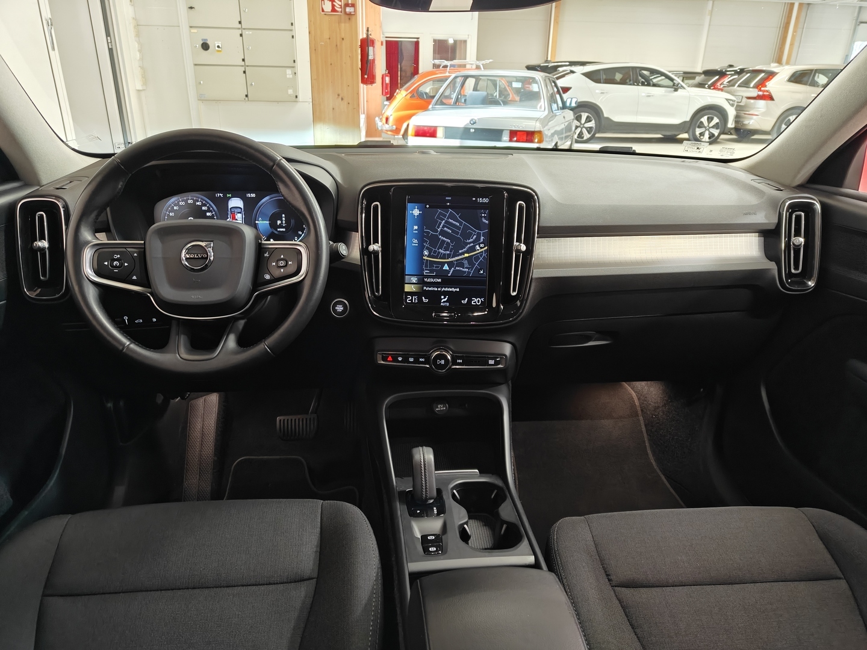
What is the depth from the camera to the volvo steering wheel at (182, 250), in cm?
88.4
